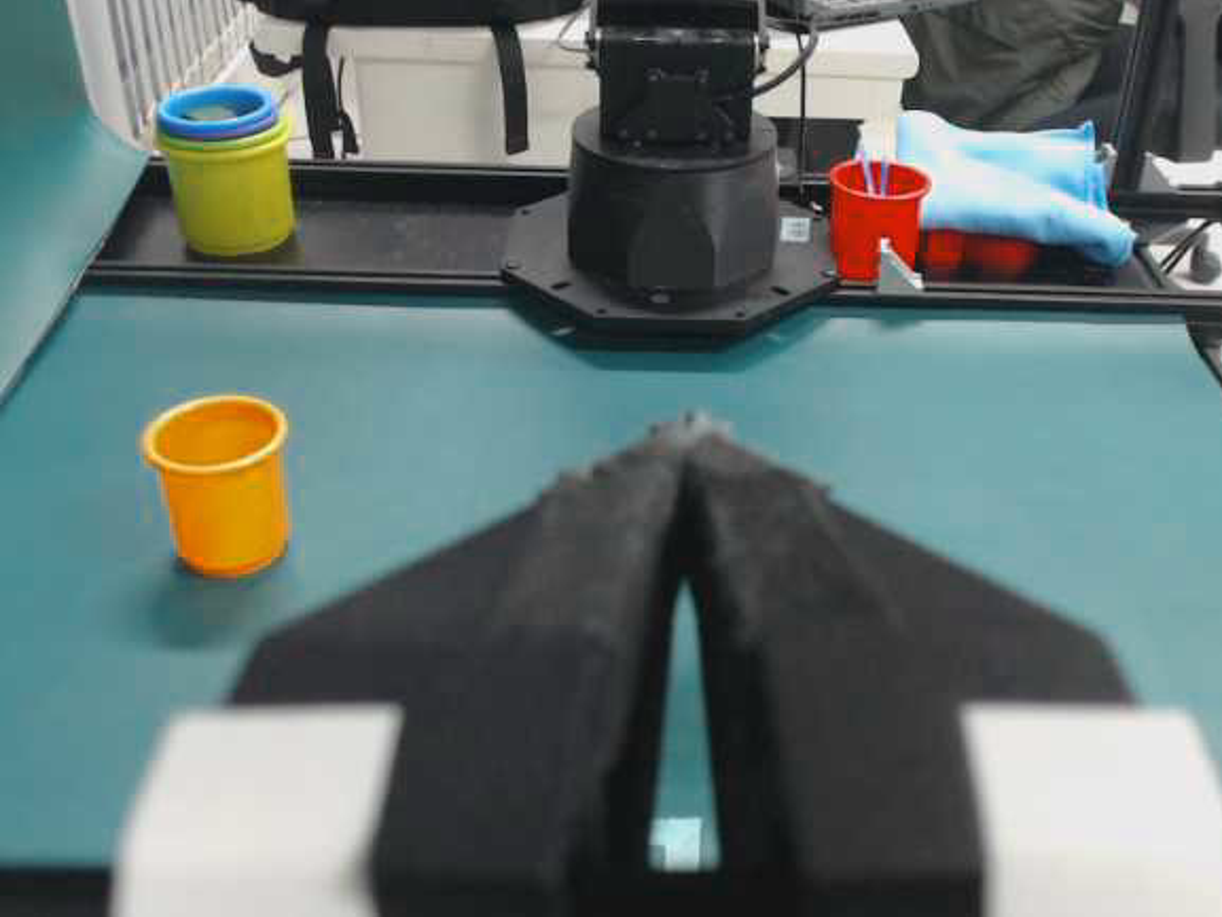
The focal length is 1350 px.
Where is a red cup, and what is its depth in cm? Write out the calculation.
Location: (879, 217)
Endpoints: (831, 221), (920, 221)
Size in pixels = 920 − 831 = 89 px
Actual size ≈ 5.5 cm
Depth = focal length × actual size / size in pixels = 1350 × 5.5 / 89 = 83.4 cm
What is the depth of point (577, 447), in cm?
69.4
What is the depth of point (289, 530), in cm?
62.8
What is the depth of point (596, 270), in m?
0.802
